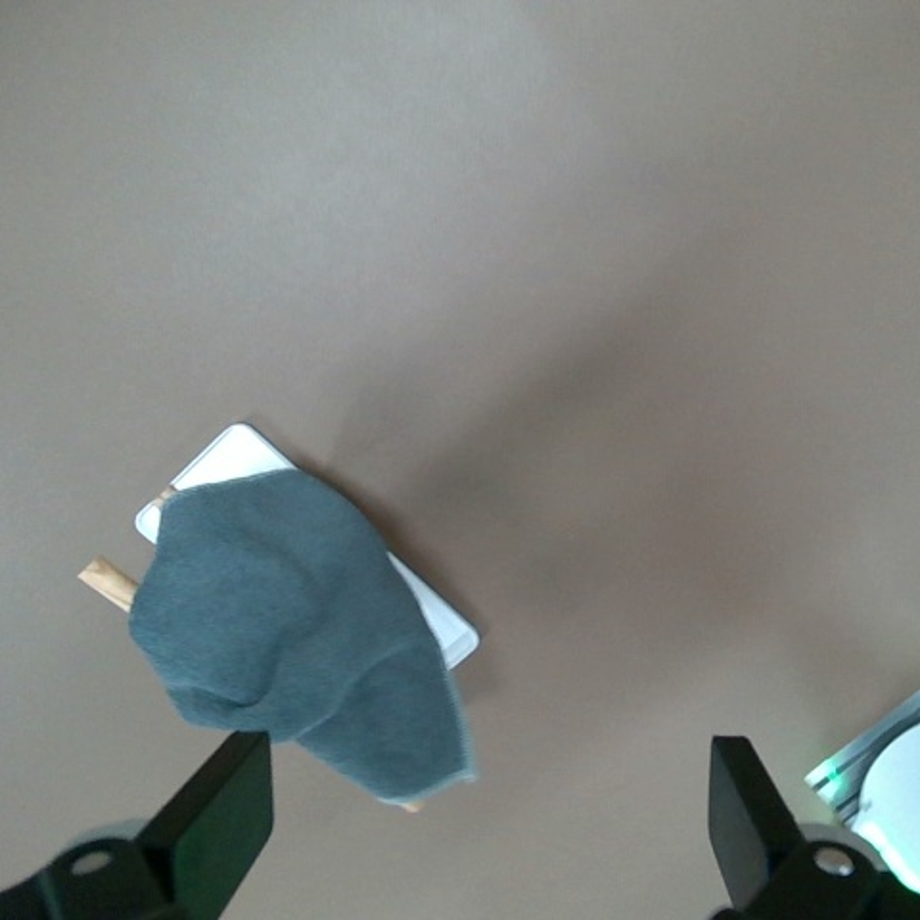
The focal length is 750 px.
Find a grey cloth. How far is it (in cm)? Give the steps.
Position in the image: (278, 623)
Edges: (200, 487), (374, 794)
Size in pixels = sqrt((374 - 200)**2 + (794 - 487)**2) = 353 px
Physical size ~ 21.4 cm
Distance = focal length * physical size / size in pixels = 750 * 21.4 / 353 = 45.5 cm
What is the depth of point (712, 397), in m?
0.535
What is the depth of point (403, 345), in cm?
49.3
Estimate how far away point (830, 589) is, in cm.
60.3
